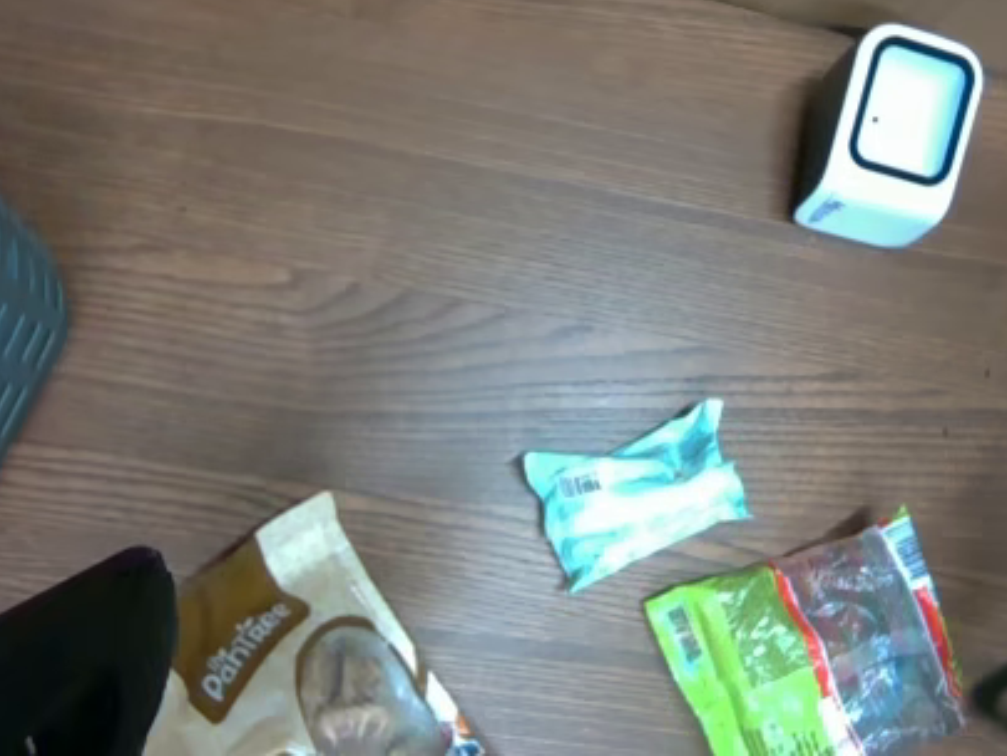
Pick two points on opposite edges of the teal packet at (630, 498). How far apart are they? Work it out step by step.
Physical size ≈ 12.3 cm
Edge pixels: (545, 524), (733, 468)
Size in pixels = sqrt((733 - 545)^2 + (524 - 468)^2) = 196 px
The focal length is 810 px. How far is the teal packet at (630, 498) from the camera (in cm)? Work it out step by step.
Depth = focal length * physical size / size in pixels = 810 * 12.3 / 196 = 50.8 cm
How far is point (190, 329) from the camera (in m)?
0.467
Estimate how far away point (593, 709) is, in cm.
47.2
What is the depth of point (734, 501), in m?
0.509
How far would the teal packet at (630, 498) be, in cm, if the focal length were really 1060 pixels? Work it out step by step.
Depth = focal length * physical size / size in pixels = 1060 * 12.3 / 196 = 66.5 cm
